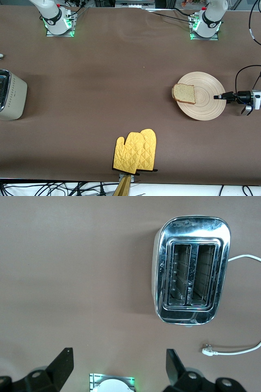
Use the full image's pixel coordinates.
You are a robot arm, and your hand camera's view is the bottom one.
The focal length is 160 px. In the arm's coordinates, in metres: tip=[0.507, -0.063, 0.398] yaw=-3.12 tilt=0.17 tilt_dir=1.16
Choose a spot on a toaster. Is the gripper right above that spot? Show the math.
Toaster: pixel (190, 270)
Where the gripper would land: (135, 281)
Gap right in the image ≈ 0.130 m
Gap up in the image ≈ 0.058 m
Image right, in the arm's axes = (cos(yaw), sin(yaw)) = (cos(-3.12), sin(-3.12)) = (-1.000, -0.022)
Image up, in the arm's axes = (-sin(yaw), cos(yaw)) = (0.022, -1.000)
Move = gap right × image right + gap up × image up = 0.130 × (-1.000, -0.022) + 0.058 × (0.022, -1.000) = (-0.129, -0.061) m
Target = tip + move = (0.507, -0.063) + (-0.129, -0.061) = (0.378, -0.124) m
Length of the move = √((-0.129)² + (-0.061)²) = 0.143 m
Lined up (within 0.02 m)? 0.143 ≥ 0.02, so no
